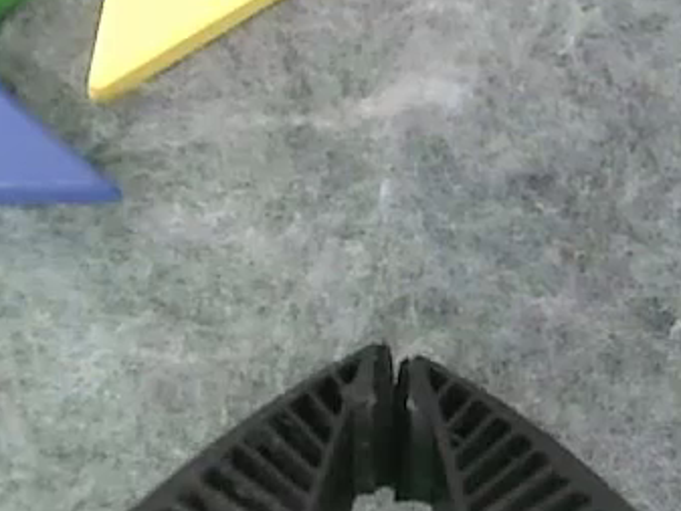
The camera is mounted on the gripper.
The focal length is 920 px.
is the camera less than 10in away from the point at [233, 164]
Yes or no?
yes
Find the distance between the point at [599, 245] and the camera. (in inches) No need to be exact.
approximately 6in
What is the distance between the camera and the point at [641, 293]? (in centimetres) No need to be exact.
approximately 15cm
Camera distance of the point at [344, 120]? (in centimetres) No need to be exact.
approximately 15cm
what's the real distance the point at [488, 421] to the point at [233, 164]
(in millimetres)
approximately 60mm
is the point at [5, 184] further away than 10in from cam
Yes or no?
no
